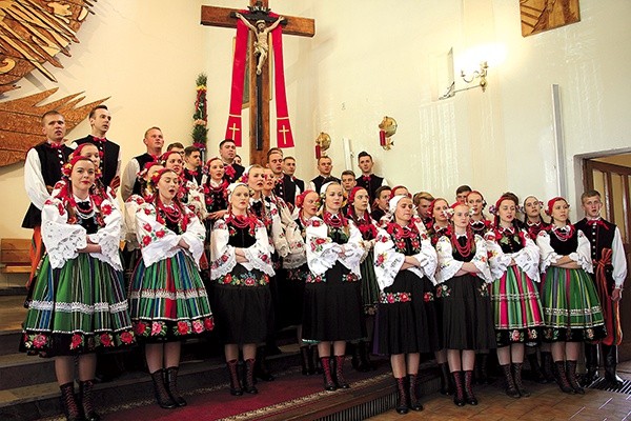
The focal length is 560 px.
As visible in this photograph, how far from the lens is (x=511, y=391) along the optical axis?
412cm

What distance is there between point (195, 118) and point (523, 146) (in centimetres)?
486

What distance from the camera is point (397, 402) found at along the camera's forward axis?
389 cm

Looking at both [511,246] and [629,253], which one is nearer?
[511,246]

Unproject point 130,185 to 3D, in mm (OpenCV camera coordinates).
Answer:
(-1437, -192, 4395)

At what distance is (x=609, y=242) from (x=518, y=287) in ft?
3.28

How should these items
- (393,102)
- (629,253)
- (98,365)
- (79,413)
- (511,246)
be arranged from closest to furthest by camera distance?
1. (79,413)
2. (98,365)
3. (511,246)
4. (629,253)
5. (393,102)

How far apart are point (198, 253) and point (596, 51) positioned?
154 inches

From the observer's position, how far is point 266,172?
4.19 meters

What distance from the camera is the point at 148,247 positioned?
3.32 meters

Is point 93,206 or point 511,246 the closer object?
point 93,206

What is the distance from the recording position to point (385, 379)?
412cm

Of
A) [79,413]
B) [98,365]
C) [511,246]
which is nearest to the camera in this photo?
[79,413]

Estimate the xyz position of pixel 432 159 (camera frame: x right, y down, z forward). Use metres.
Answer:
(1.27, -0.55, 6.11)

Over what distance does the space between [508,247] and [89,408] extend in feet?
10.0

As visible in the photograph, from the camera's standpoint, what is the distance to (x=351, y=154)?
6.92m

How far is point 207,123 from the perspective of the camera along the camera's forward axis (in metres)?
8.57

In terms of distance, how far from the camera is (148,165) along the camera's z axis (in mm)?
3666

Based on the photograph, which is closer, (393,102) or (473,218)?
(473,218)

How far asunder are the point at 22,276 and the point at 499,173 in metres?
5.27

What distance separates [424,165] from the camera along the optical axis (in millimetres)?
6176

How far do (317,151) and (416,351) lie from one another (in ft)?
13.1

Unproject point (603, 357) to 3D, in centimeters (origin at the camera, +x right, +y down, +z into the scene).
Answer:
(236, 121, 464)
